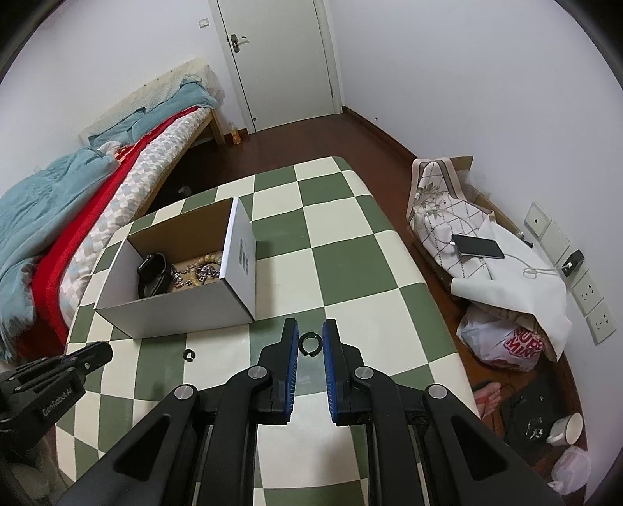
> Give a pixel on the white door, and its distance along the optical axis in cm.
column 280, row 58, 145.8 cm
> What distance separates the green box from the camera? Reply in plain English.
I don't see a green box.
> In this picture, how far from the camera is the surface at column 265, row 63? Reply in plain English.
I'd say 146.5 cm.
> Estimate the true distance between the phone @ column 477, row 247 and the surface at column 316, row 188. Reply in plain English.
About 44.0 cm.
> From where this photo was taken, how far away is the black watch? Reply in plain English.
Maybe 27.4 cm.
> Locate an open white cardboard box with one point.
column 187, row 313
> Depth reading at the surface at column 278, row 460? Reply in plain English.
13.6 cm.
